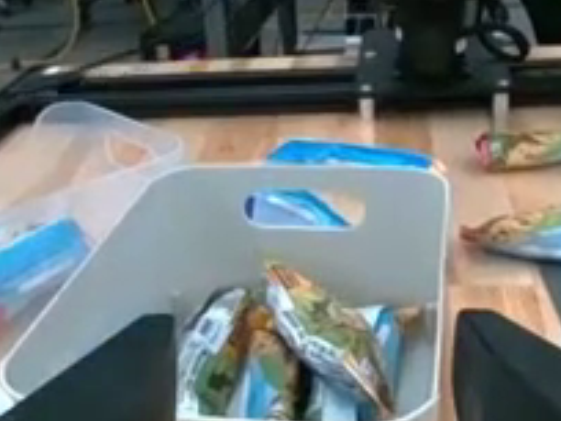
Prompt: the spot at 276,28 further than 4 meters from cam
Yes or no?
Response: no

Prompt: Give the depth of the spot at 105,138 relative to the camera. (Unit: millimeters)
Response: Approximately 717 millimeters.

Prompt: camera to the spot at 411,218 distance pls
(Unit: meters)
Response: Close to 0.414 meters.

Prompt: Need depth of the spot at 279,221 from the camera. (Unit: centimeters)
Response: It's roughly 44.3 centimeters from the lens.

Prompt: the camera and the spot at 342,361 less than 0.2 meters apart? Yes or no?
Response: no

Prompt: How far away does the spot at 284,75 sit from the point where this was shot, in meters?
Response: Roughly 0.800 meters.

